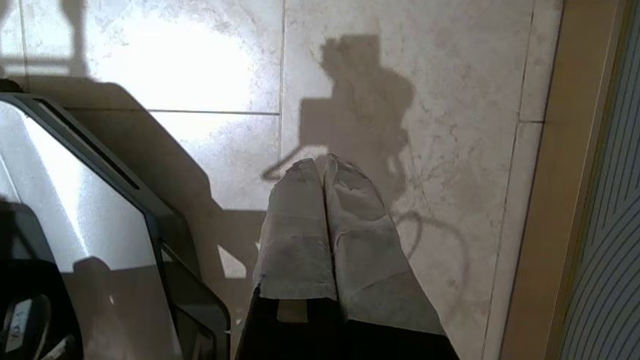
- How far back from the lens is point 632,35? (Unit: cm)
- Point 632,35 appears at a camera distance of 54.3 cm.
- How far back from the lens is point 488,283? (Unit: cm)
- Point 488,283 appears at a camera distance of 75.5 cm.
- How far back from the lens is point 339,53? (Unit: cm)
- Point 339,53 appears at a camera distance of 63.1 cm.
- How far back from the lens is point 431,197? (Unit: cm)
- Point 431,197 appears at a camera distance of 70.4 cm.
